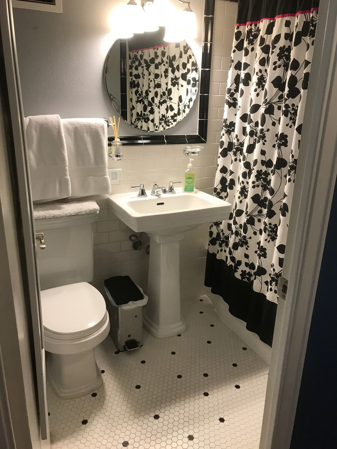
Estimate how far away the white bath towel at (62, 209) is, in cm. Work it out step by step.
Edge pixels: (33, 212), (98, 205)
Real size ≈ 36.0 cm
Size in the image = √((98 - 33)² + (212 - 205)²) = 65 px
Focal length ≈ 350 px
Distance = focal length × real size / size in the image = 350 × 36.0 / 65 = 193.8 cm
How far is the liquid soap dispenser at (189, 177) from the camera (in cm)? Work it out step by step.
Edge pixels: (191, 158), (188, 192)
Real size ≈ 23.1 cm
Size in the image = √((191 - 188)² + (192 - 158)²) = 34 px
Distance = focal length × real size / size in the image = 350 × 23.1 / 34 = 237.8 cm
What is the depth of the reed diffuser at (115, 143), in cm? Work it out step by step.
Edge pixels: (113, 116), (115, 160)
Real size ≈ 26.5 cm
Size in the image = √((115 - 113)² + (160 - 116)²) = 44 px
Distance = focal length × real size / size in the image = 350 × 26.5 / 44 = 210.8 cm
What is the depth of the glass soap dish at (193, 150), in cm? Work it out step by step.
Edge pixels: (184, 148), (203, 148)
Real size ≈ 13.2 cm
Size in the image = 203 - 184 = 19 px
Distance = focal length × real size / size in the image = 350 × 13.2 / 19 = 243.2 cm
